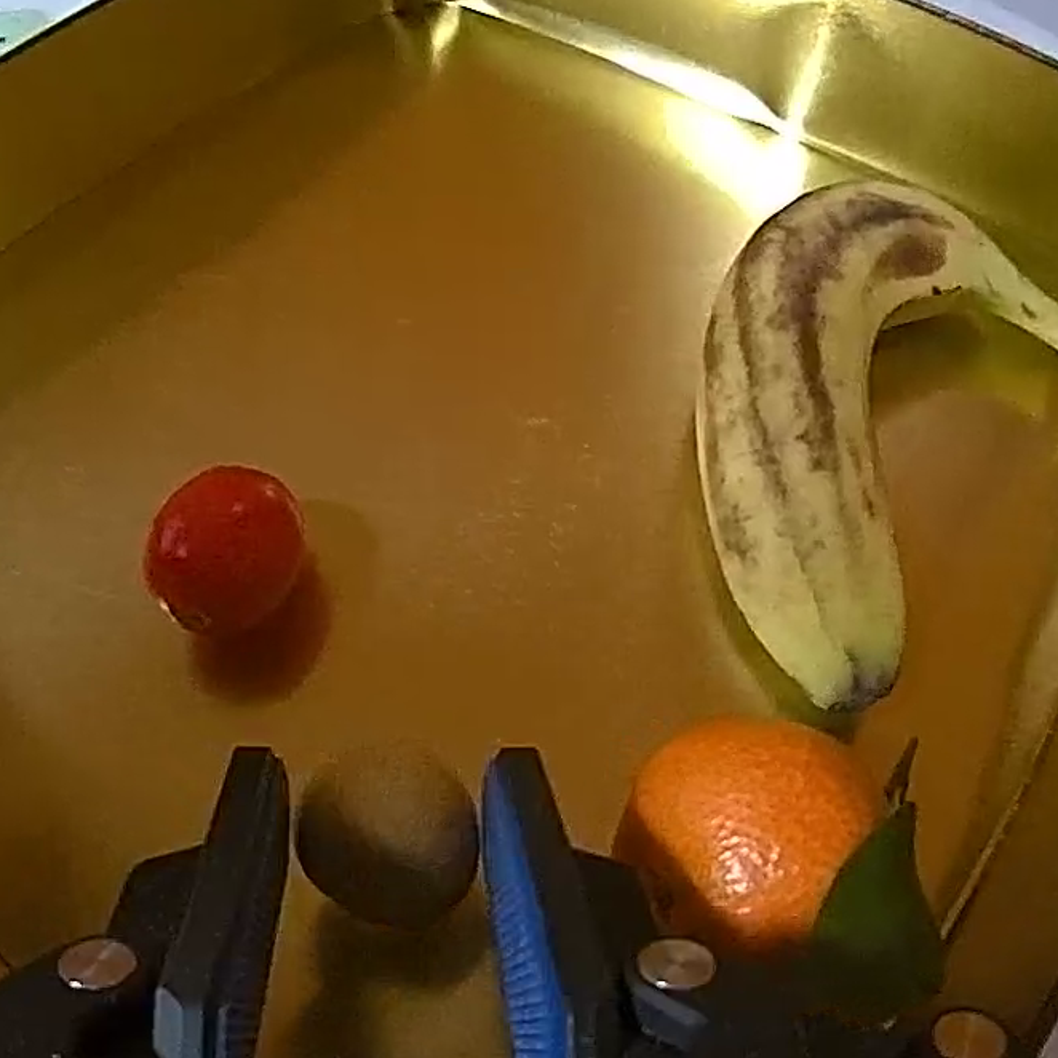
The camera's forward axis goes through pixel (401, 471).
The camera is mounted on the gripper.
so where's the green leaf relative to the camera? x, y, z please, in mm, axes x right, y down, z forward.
(56, 44, 96)
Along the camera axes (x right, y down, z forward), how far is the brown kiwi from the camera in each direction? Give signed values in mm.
(1, 37, 113)
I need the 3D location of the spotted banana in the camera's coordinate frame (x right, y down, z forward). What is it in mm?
(67, -10, 147)
